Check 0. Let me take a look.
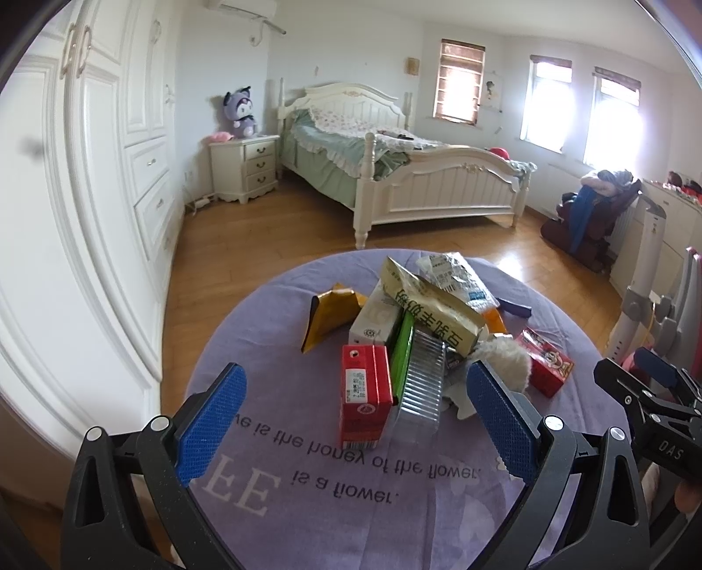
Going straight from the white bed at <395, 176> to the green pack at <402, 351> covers 144cm.
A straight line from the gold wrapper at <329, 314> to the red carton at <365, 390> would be 13cm long.
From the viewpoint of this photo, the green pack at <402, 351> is 24cm away.
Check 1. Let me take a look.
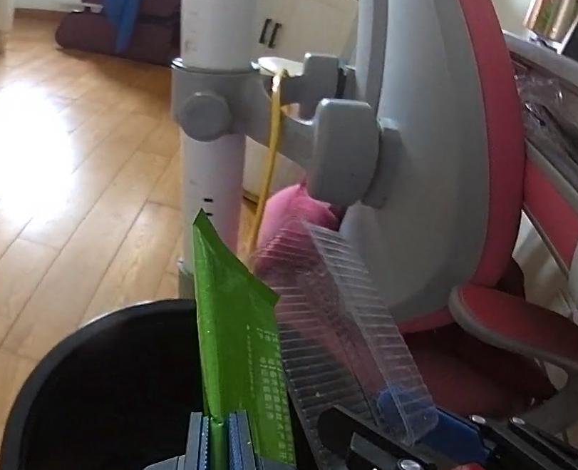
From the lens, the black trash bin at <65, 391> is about 25cm away.
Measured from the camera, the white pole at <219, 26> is 40cm away.
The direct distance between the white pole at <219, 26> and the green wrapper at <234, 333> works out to 35cm.
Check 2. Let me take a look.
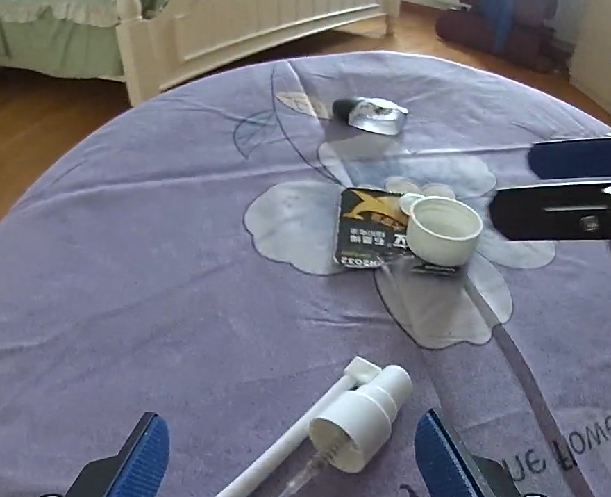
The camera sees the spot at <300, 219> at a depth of 22cm.
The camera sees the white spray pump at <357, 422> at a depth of 13cm.
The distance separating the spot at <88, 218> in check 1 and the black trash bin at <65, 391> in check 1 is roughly 86cm.
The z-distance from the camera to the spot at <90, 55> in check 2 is 136cm.
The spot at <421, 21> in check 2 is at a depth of 282cm.
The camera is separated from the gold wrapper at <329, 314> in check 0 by 29cm.
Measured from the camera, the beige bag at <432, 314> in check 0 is 26cm away.
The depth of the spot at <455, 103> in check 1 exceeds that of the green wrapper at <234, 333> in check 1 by 13cm.
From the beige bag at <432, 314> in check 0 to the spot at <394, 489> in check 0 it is 17cm.
